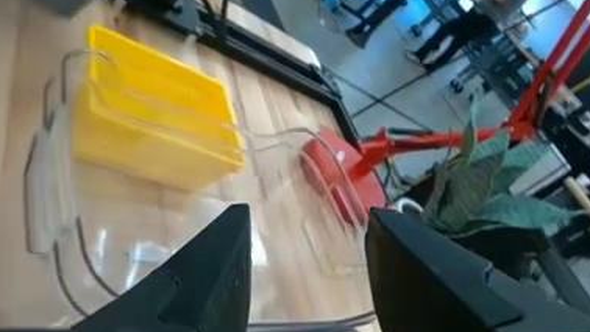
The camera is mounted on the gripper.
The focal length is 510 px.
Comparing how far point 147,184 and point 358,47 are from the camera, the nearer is point 147,184.
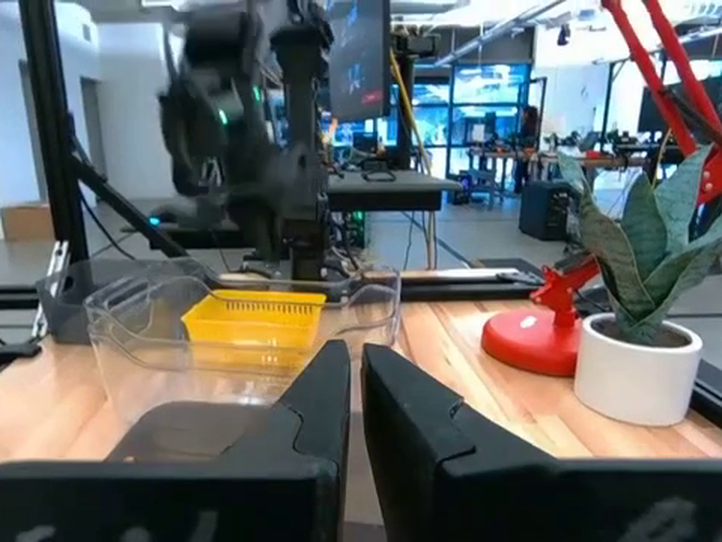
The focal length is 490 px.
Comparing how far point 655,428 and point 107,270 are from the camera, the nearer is point 655,428.
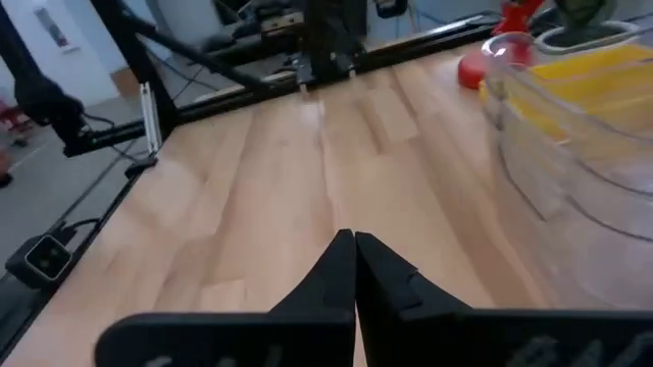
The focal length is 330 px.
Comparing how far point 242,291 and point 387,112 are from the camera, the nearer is point 242,291.
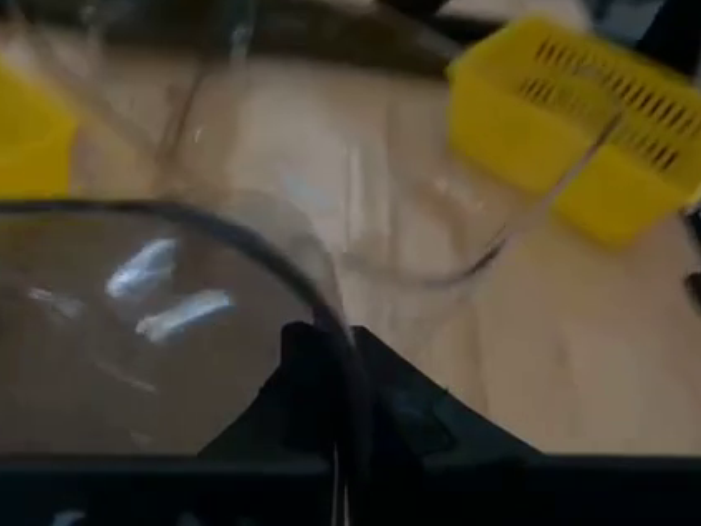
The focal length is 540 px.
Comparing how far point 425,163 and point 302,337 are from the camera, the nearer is point 302,337.
